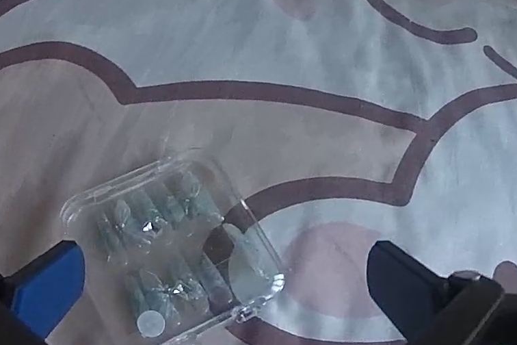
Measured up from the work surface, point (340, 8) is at 0 mm.
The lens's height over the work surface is 203 mm.
